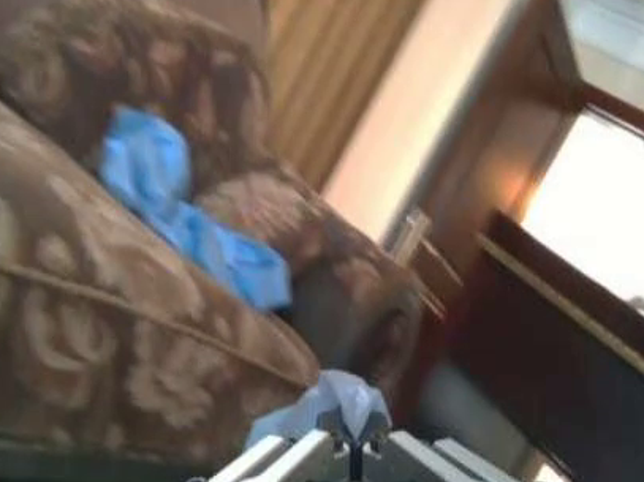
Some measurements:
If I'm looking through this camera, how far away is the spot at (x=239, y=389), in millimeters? about 946 millimeters
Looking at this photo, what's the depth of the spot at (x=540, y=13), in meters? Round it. about 2.74 meters
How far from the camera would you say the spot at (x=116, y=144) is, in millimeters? about 1153 millimeters
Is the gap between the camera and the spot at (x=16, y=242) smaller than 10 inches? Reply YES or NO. NO
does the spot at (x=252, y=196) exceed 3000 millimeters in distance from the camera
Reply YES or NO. NO
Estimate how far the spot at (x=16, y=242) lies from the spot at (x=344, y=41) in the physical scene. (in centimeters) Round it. about 281 centimeters
